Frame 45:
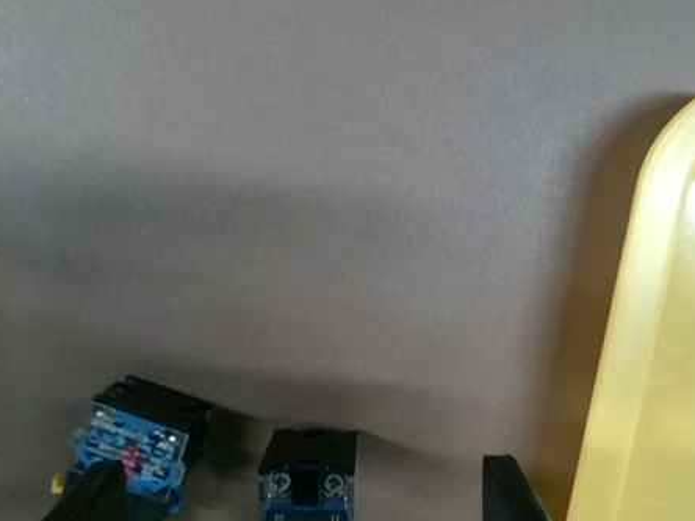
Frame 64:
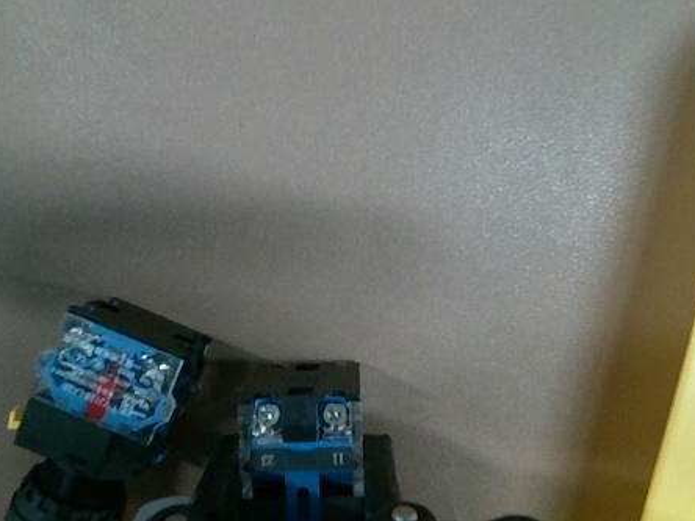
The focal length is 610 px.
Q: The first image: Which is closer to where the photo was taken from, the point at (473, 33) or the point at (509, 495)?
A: the point at (509, 495)
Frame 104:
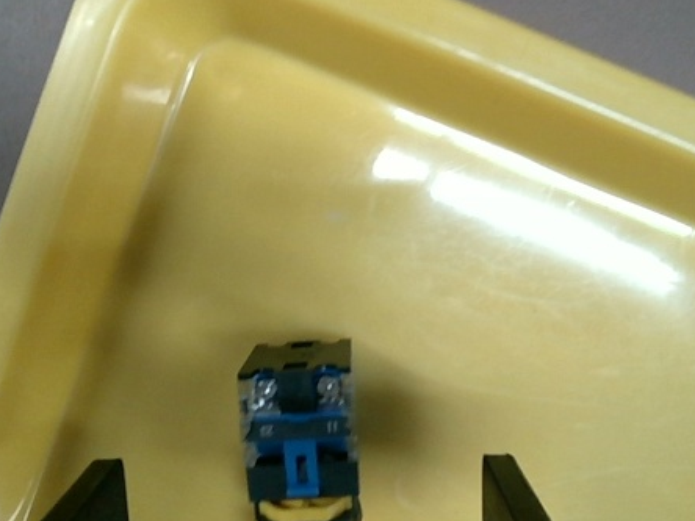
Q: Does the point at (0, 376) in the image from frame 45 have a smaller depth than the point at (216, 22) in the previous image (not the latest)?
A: no
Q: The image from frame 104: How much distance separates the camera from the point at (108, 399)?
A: 7.4 inches
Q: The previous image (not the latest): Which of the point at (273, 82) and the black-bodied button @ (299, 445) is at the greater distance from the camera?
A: the point at (273, 82)
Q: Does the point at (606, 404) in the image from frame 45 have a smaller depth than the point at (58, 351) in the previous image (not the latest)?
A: no
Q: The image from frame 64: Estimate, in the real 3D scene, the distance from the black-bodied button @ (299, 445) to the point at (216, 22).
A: 4.6 inches
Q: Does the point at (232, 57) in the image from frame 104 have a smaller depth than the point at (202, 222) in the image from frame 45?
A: yes
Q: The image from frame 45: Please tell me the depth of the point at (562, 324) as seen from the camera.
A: 8.0 inches
